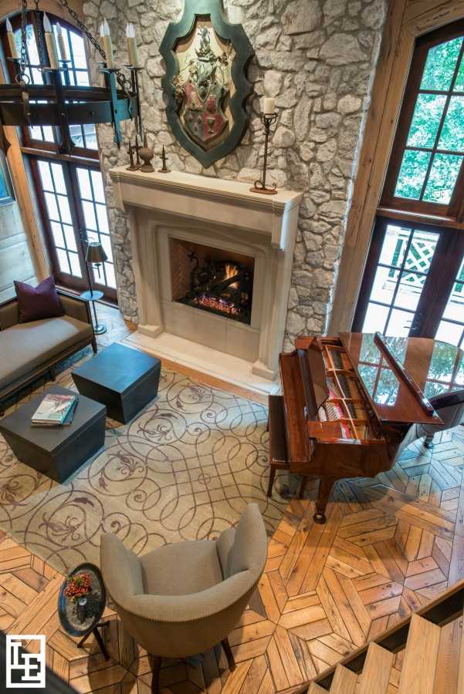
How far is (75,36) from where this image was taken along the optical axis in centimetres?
414

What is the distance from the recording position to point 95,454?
340cm

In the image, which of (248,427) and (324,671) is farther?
(248,427)

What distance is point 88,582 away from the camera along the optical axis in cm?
215

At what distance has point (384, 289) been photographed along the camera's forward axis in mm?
3752

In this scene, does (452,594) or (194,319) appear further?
(194,319)

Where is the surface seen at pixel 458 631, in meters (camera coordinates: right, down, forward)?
(0.96, 1.21, 1.75)

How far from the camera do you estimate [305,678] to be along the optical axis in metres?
2.19

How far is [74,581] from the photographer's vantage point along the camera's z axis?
2.13 meters

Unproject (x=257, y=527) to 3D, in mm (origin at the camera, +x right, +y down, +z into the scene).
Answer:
(121, 860, 1955)

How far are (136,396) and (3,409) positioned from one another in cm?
128

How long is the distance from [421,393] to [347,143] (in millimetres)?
1919

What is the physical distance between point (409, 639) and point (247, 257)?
3468mm

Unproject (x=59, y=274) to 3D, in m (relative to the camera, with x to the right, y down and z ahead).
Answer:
(-2.49, -1.04, 5.90)

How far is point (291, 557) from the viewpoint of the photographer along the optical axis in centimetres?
274

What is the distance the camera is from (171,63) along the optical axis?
3.44m

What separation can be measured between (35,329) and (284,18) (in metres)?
3.43

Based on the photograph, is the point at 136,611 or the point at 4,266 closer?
the point at 136,611

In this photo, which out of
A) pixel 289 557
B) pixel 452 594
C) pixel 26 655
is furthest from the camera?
pixel 289 557

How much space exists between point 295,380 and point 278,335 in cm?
94

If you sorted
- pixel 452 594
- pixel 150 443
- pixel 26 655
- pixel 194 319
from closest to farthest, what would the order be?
pixel 452 594, pixel 26 655, pixel 150 443, pixel 194 319

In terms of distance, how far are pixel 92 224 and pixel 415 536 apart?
4.77 meters

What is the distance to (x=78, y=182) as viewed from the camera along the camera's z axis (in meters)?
4.96
